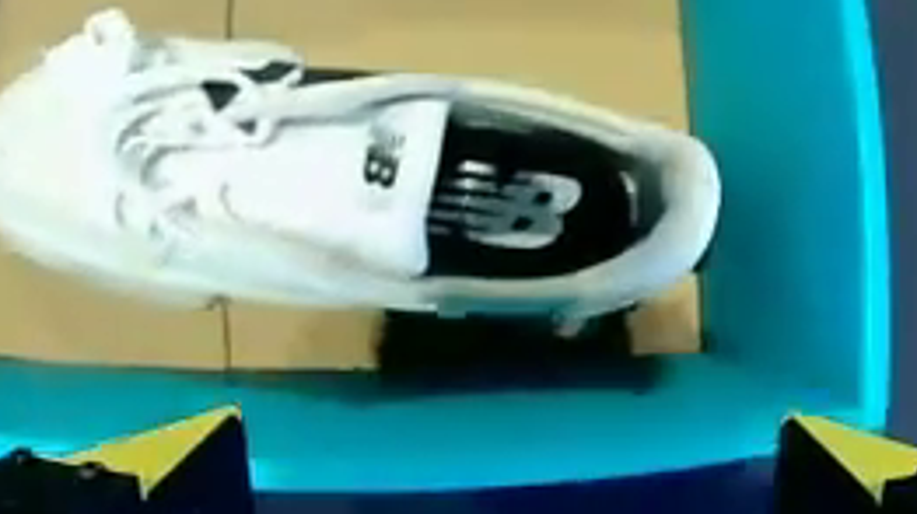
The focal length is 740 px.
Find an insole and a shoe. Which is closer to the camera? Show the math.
Insole: pixel (530, 204), depth ≈ 27.1 cm
Shoe: pixel (166, 169), depth ≈ 21.7 cm
Depths: 21.7 < 27.1
Closer: shoe
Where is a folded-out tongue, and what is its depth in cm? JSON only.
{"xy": [344, 187], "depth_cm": 21.0}
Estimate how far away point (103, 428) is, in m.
0.17
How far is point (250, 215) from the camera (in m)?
0.21
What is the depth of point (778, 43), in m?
0.25
